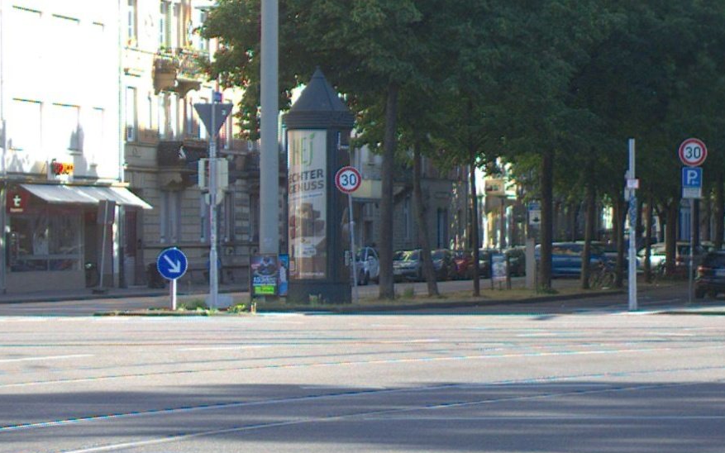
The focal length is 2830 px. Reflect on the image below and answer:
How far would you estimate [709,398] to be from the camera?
22569mm

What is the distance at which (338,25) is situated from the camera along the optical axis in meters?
68.2

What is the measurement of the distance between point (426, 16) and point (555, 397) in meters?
44.7

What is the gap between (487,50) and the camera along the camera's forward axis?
68348 millimetres

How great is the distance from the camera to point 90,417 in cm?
2027

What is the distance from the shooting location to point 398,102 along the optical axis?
75.0m

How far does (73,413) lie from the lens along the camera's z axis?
20444 mm

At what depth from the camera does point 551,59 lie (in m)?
69.3

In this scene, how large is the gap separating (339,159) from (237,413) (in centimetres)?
4458

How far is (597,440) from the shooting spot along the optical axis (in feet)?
61.5

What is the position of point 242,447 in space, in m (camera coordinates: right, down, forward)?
(-0.75, 1.37, 17.62)

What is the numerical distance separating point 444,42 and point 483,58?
104 cm

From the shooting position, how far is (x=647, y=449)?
18021 mm

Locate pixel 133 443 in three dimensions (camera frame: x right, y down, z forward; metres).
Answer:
(-1.45, 1.37, 17.96)

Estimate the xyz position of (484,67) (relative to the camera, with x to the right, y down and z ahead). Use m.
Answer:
(2.96, -3.82, 68.64)
